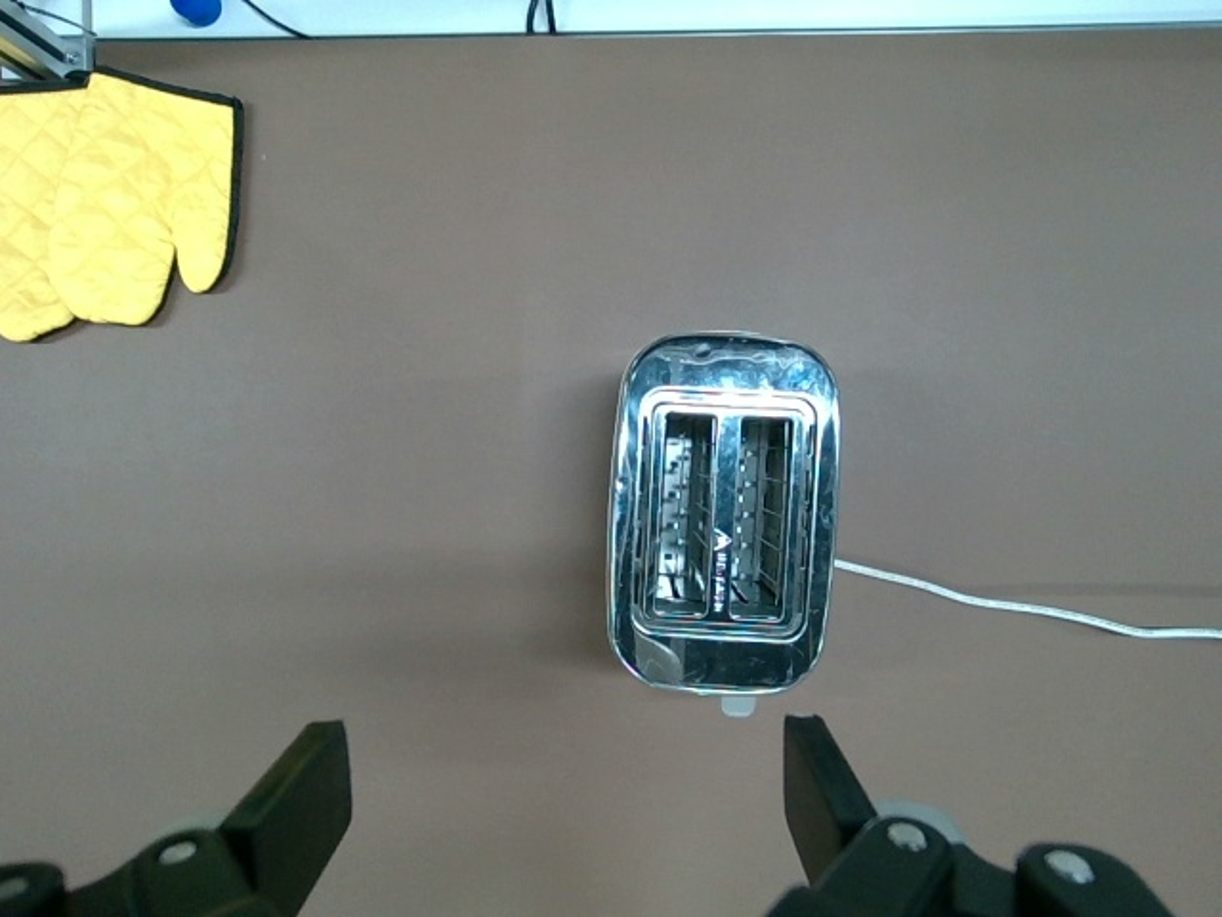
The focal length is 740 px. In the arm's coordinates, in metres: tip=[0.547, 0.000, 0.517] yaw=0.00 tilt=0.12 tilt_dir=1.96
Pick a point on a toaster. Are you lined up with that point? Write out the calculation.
Toaster: at (724, 516)
Where the gripper would land: (618, 549)
Gap right in the image ≈ 0.071 m
Gap up in the image ≈ 0.021 m
Image right, in the arm's axes = (cos(yaw), sin(yaw)) = (cos(0.00), sin(0.00)) = (1.000, 0.000)
Image up, in the arm's axes = (-sin(yaw), cos(yaw)) = (0.000, 1.000)
Move = gap right · image right + gap up · image up = 0.071 · (1.000, 0.000) + 0.021 · (0.000, 1.000) = (0.071, 0.021) m
New position = tip + move = (0.547, 0.000) + (0.071, 0.021) = (0.618, 0.021) m
Distance to move = √(0.071² + 0.021²) = 0.074 m
Lined up (within 0.02 m)? 0.074 ≥ 0.02, so no
